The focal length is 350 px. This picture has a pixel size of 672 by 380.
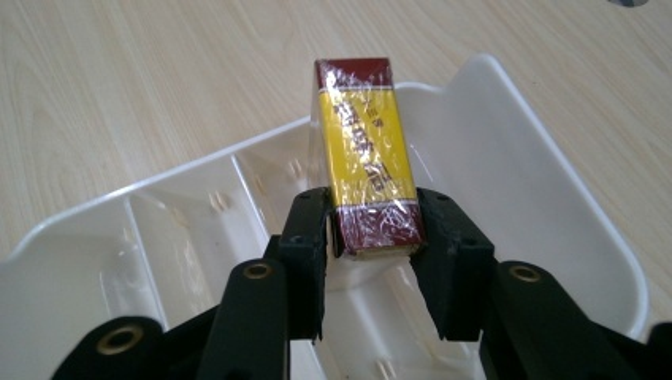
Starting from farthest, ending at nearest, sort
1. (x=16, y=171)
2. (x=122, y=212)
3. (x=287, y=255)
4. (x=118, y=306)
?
(x=16, y=171) > (x=118, y=306) > (x=122, y=212) > (x=287, y=255)

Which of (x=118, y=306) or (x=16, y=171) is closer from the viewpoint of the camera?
(x=118, y=306)

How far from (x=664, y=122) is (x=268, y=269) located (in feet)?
1.022

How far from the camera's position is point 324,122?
94 mm

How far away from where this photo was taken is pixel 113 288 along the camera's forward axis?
20.0cm

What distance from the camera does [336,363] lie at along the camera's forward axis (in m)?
0.195

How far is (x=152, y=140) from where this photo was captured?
0.230 m

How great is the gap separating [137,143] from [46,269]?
0.095 meters

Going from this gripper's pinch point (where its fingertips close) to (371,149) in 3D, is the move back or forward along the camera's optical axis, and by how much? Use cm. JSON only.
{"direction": "back", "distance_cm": 2.0}

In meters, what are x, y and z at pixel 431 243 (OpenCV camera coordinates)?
(0.023, 0.013, 0.083)

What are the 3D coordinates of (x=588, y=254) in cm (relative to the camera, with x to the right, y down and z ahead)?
(10.9, 2.8, 14.7)

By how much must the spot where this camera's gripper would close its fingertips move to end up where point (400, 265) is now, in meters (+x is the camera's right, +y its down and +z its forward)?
(0.030, 0.039, 0.097)

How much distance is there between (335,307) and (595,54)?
270 mm

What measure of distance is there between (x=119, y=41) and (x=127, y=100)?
0.169ft

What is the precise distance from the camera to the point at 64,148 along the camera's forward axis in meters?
0.227

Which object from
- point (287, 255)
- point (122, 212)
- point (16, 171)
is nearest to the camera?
point (287, 255)

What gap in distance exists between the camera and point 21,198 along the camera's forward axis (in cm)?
21.6

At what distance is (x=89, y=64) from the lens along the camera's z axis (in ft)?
0.809

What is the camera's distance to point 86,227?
172mm

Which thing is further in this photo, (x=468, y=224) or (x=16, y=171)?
(x=16, y=171)

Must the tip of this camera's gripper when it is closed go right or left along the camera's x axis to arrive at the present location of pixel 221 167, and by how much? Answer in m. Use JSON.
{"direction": "left", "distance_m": 0.068}

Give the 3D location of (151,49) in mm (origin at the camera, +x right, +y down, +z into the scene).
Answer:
(-135, -103, 252)

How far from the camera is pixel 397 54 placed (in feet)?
0.836

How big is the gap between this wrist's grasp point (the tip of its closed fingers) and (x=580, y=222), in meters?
0.098

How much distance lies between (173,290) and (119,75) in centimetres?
16.1

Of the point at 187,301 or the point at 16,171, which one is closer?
the point at 187,301

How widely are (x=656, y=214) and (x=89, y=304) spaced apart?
35.5 centimetres
